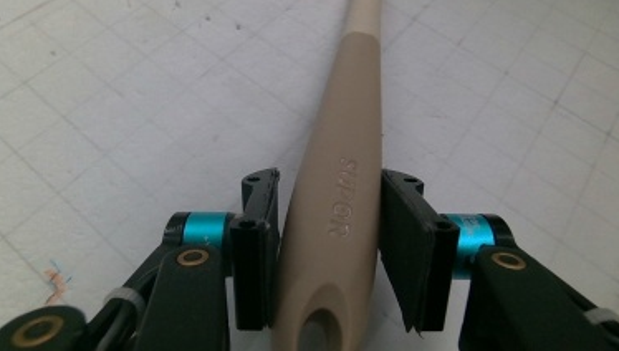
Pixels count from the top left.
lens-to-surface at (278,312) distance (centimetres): 7.8
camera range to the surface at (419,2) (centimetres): 17.8
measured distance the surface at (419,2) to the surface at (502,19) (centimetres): 4.1
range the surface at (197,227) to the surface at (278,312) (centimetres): 2.6
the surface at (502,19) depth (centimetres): 17.9
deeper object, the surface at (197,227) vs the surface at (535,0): surface at (535,0)
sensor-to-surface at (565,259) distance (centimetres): 12.8
